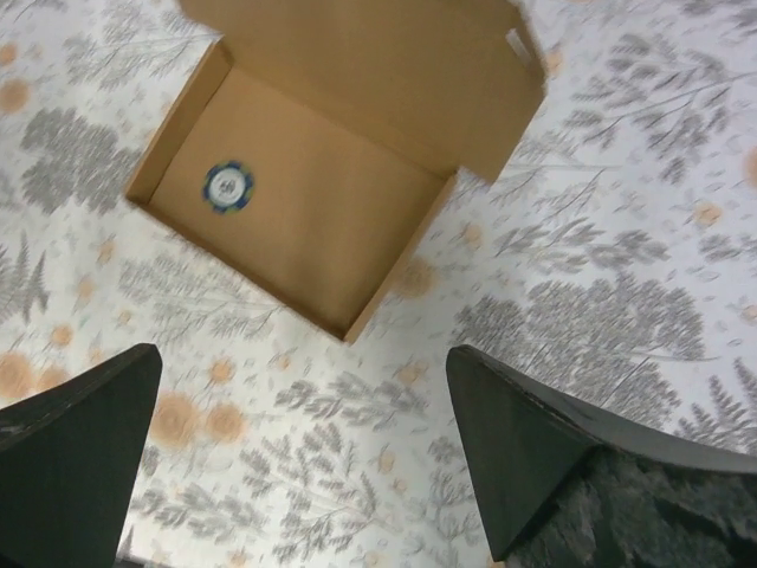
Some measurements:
**Question:** If only the left half of the picture were blacked out, would the blue poker chip seen at (228, 184) be mostly blacked out too?
**Answer:** yes

**Question:** Placing a thin print of this photo face down on a lightbox and looking down through the paper, which side would the blue poker chip seen at (228, 184) appear on: right or left?
**Answer:** right

